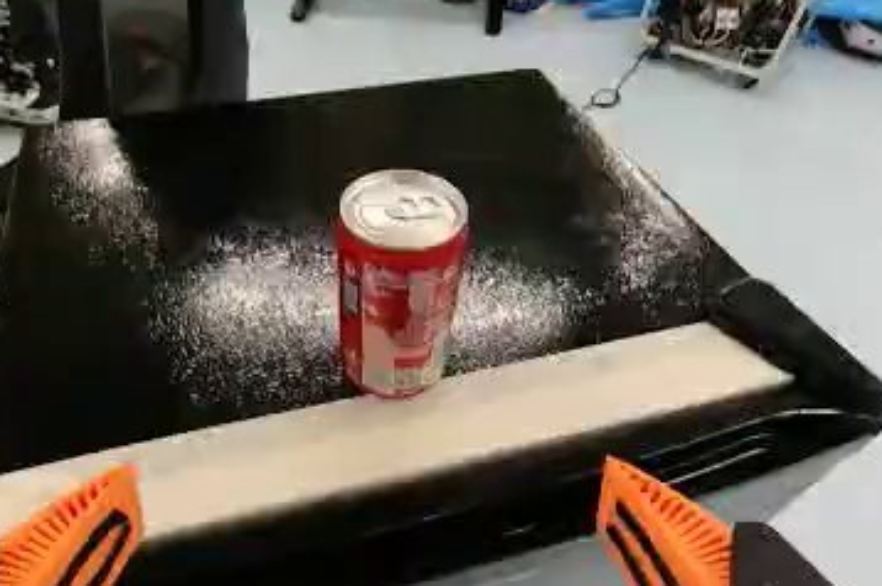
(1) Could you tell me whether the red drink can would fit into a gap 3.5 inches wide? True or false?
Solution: true
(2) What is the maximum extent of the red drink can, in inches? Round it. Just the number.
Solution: 4
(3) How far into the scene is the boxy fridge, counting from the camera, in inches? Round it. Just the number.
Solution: 17
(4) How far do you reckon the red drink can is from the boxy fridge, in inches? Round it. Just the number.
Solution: 9
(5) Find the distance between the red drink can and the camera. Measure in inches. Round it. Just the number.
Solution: 10
